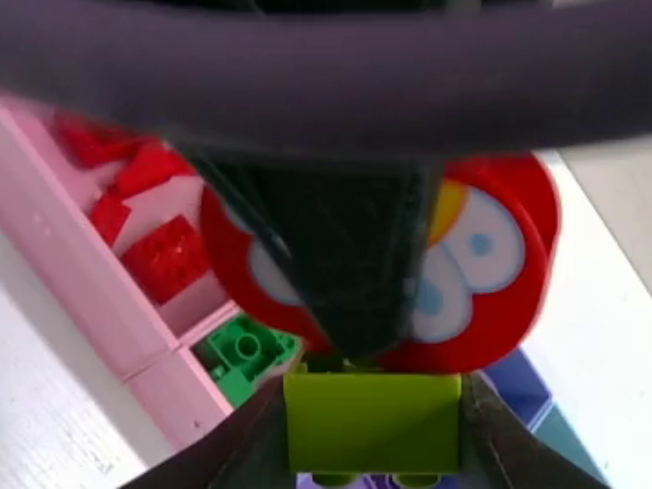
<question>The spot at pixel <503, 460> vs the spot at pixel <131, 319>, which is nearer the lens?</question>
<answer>The spot at pixel <503, 460>.</answer>
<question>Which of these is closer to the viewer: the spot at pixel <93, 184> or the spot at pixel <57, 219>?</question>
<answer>The spot at pixel <57, 219>.</answer>
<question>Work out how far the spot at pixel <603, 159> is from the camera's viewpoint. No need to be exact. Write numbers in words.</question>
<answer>Fifty-eight centimetres.</answer>
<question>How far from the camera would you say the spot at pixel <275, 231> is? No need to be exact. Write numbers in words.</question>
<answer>Eleven centimetres.</answer>
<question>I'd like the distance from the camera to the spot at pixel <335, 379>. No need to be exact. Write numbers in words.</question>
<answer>Thirteen centimetres.</answer>
